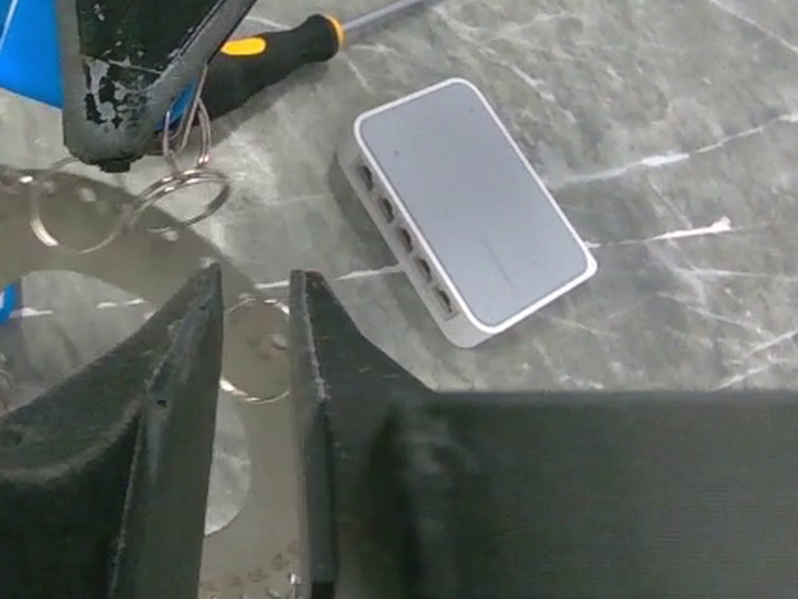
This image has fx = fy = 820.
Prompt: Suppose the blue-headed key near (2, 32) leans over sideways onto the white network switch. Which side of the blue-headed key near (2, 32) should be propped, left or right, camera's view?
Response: right

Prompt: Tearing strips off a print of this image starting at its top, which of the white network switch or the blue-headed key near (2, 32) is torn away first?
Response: the blue-headed key

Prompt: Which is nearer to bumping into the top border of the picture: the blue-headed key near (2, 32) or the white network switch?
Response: the blue-headed key

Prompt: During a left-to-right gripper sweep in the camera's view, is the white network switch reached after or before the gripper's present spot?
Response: after

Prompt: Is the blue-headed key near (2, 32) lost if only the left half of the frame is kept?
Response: no

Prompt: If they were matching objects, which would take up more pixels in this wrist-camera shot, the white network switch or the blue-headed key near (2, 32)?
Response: the blue-headed key

